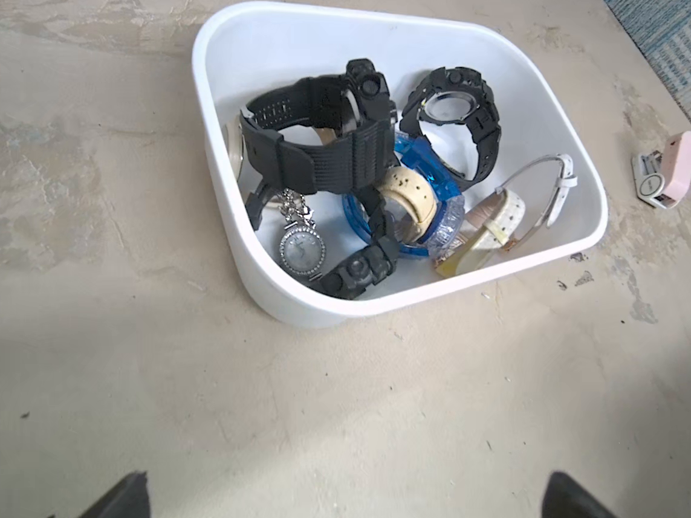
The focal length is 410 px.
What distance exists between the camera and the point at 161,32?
0.867 ft

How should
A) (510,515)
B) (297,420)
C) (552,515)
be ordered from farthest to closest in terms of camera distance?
(510,515), (297,420), (552,515)

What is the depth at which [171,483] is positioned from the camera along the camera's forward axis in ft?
0.564

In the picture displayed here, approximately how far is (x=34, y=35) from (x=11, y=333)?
0.162 meters

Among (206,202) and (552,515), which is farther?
(206,202)

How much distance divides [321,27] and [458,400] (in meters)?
0.217

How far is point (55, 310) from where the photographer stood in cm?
18.1

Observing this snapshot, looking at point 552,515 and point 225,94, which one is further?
point 225,94

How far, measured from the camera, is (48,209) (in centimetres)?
19.7

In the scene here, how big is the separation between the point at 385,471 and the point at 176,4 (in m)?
0.306

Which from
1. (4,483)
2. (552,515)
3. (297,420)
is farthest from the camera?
(297,420)

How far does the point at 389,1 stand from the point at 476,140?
16.2cm

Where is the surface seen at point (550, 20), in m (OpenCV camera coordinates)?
(0.244, -0.266, 0.482)

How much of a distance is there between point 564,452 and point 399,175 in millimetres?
192

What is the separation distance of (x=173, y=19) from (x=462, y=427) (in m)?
0.303

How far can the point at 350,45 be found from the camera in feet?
0.823

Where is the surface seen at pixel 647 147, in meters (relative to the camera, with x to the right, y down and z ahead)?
(0.333, -0.115, 0.446)

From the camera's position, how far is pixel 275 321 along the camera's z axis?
0.708 feet

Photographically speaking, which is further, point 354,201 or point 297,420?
point 354,201

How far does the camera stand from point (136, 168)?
0.221 metres

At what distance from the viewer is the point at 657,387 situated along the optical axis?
30.4cm

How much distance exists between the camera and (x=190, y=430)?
18.2cm

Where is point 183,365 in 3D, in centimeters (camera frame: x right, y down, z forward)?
(-7.6, 4.7, 19.1)
